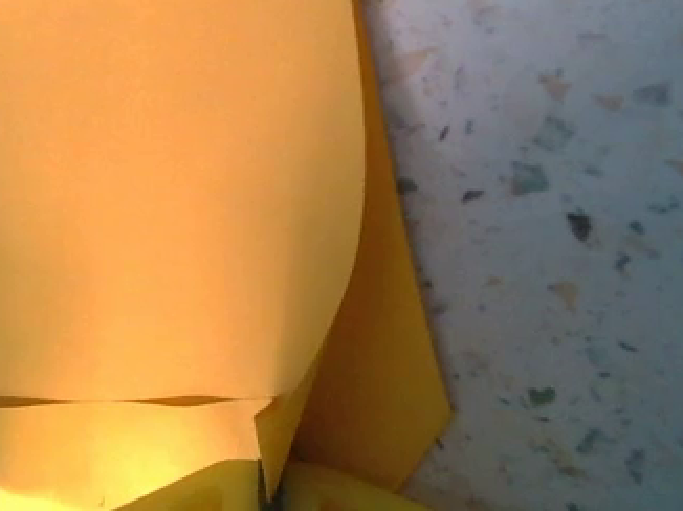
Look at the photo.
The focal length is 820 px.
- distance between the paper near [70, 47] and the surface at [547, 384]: 6 centimeters.
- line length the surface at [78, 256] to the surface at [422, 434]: 5 centimeters.
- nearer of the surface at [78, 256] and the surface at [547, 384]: The surface at [547, 384].
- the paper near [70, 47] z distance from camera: 9 centimeters.
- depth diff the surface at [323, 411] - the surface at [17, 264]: -2 centimeters.
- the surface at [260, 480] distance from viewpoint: 8 centimeters.
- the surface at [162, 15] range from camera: 8 centimeters.
